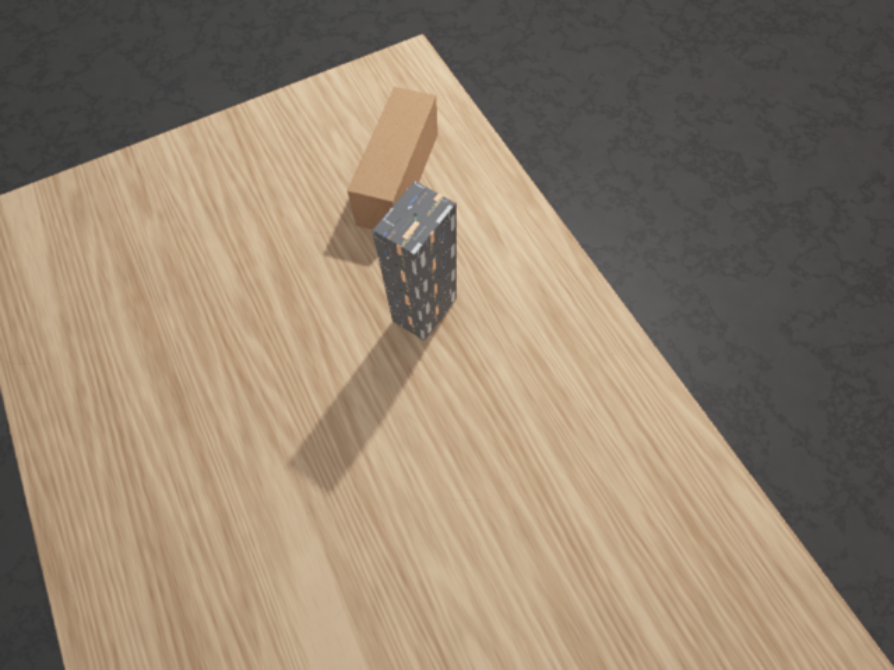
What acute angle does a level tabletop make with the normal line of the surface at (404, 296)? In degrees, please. 0°.
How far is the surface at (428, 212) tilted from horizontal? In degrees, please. 0°.
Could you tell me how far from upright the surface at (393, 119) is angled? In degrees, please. 90°.
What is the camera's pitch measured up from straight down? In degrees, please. 25°.
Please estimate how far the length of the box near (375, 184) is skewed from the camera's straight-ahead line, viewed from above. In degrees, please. 18°.
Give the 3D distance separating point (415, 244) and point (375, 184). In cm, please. 22 centimeters.
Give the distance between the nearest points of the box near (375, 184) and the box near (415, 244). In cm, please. 8 centimeters.
